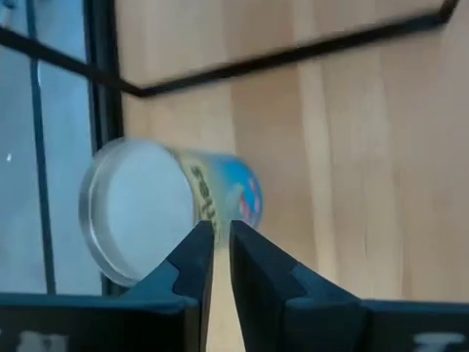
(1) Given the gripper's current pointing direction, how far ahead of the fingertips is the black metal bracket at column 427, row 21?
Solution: About 9.3 centimeters.
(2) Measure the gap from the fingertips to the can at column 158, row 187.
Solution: About 4.6 centimeters.
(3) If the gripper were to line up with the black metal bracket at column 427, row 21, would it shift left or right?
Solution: Right.
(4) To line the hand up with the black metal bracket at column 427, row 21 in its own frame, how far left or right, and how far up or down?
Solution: 11.8 centimeters right, 7.8 centimeters up.
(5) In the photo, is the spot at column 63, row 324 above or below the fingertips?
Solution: Below.
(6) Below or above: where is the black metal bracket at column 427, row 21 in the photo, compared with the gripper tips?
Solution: Above.
